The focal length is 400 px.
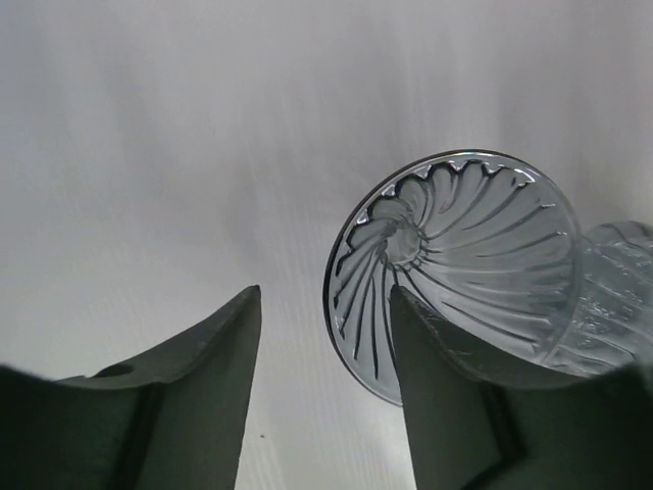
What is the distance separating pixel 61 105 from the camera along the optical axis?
192mm

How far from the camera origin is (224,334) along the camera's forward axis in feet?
0.321

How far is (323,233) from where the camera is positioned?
224mm

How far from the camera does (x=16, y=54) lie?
0.185 m

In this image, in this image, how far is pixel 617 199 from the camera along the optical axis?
0.247 m

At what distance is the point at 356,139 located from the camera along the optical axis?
21.6 centimetres

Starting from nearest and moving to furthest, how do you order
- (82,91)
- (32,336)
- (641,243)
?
(82,91)
(32,336)
(641,243)

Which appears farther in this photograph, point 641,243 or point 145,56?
point 641,243

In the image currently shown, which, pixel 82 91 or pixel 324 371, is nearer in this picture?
pixel 82 91

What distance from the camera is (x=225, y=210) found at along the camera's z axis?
0.214 meters

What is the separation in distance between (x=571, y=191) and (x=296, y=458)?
0.244 m

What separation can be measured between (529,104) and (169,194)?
208mm

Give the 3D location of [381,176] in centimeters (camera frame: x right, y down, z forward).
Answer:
(3.0, -3.7, 22.2)

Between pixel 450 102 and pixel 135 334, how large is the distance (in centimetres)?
21.9

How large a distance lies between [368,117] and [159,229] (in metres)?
0.128

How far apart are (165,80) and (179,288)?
0.109m

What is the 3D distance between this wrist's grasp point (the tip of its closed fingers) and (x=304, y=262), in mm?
78

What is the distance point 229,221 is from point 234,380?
122mm

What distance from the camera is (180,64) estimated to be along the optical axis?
7.71 inches

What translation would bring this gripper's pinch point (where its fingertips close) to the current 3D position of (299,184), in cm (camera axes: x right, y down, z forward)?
(-1.3, -4.9, 6.7)

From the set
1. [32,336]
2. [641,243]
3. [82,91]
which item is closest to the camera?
[82,91]

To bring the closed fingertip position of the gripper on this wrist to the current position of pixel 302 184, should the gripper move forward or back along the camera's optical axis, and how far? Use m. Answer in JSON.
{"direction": "forward", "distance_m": 0.067}

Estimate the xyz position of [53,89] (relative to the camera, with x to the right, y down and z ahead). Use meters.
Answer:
(-0.132, -0.073, 0.190)

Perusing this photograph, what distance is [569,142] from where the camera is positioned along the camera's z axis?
23.4cm

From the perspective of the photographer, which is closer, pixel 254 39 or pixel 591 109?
pixel 254 39

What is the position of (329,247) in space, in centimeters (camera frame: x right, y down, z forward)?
(0.1, 0.3, 22.6)

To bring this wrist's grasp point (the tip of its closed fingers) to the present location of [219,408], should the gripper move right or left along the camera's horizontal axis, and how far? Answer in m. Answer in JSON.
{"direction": "left", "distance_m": 0.024}
